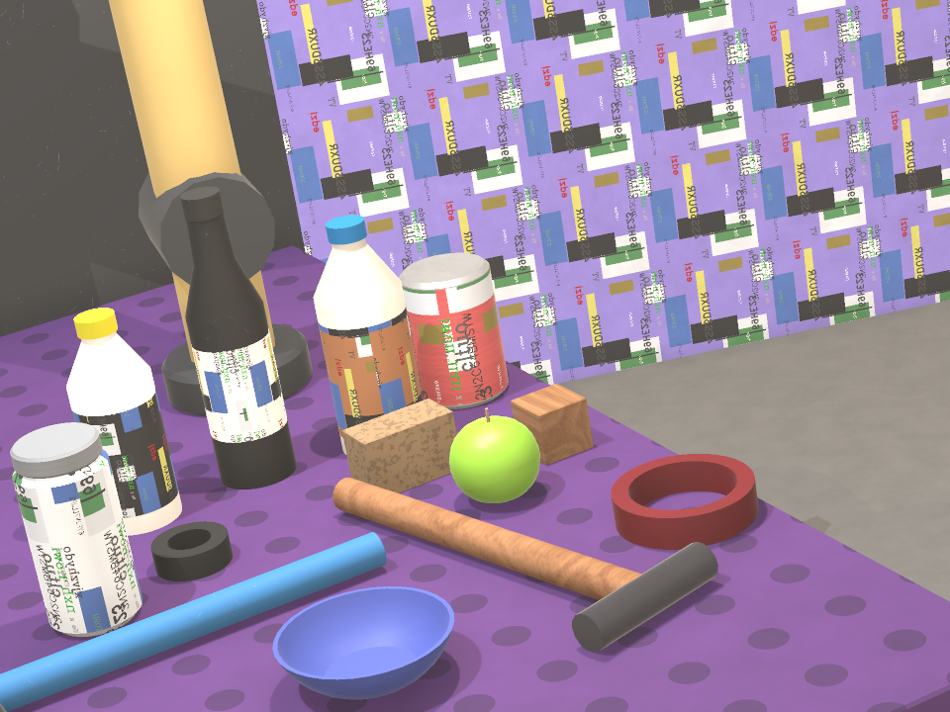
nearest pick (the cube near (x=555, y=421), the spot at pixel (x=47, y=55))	the cube near (x=555, y=421)
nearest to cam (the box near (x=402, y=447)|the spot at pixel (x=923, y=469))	the box near (x=402, y=447)
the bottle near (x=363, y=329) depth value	1.7 m
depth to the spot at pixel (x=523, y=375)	1.8 m
